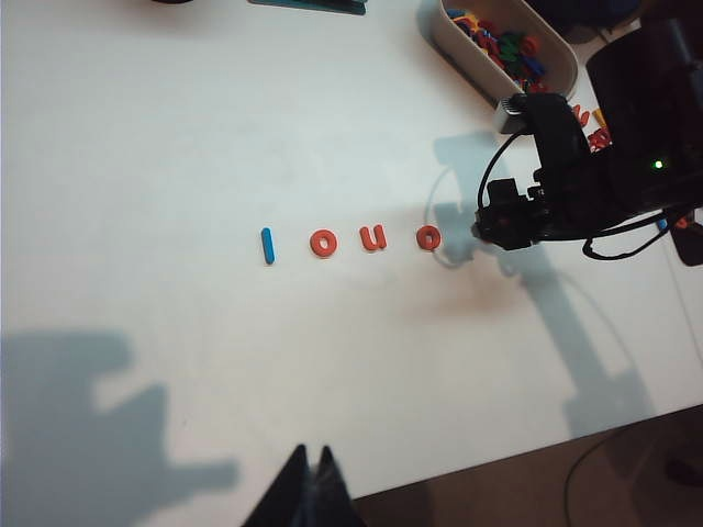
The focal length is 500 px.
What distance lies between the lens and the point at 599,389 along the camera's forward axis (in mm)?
523

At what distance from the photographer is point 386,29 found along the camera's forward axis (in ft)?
1.84

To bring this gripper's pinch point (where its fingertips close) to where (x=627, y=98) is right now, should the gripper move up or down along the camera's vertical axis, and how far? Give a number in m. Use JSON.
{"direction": "up", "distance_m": 0.144}

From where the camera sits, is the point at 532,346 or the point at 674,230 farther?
the point at 674,230

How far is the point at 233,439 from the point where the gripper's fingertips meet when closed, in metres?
0.32

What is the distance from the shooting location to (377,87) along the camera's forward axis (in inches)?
20.98

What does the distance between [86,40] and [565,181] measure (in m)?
0.42

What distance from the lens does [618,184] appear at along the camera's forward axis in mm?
341

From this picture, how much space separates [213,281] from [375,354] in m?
0.15

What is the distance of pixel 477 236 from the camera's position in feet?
1.71

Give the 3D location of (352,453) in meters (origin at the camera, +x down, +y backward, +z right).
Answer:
(0.158, -0.416, -0.007)

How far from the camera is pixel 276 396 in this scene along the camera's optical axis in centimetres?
40.8

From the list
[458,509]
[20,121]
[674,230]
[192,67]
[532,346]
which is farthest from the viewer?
[458,509]

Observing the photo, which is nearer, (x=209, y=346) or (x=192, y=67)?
(x=209, y=346)

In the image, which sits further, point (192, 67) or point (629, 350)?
point (629, 350)

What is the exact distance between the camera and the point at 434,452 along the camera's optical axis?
0.44m

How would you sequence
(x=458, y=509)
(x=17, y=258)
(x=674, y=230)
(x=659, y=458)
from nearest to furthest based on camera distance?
(x=17, y=258), (x=674, y=230), (x=458, y=509), (x=659, y=458)

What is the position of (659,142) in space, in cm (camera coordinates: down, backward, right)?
(-7.6, -31.2, 18.6)

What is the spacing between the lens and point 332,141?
49.5 centimetres

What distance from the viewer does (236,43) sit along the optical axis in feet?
1.60

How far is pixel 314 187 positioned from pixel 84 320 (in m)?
0.22

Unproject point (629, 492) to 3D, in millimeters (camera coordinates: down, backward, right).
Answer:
(650, -1428, 768)

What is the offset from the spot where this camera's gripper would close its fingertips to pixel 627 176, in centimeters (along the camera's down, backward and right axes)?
(-9.7, -24.0, 18.7)

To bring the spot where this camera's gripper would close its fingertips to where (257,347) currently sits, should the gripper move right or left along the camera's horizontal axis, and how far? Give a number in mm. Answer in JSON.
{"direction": "left", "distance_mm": 76}

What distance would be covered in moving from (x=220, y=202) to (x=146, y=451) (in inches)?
8.14

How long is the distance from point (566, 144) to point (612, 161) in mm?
62

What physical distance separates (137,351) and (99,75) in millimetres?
242
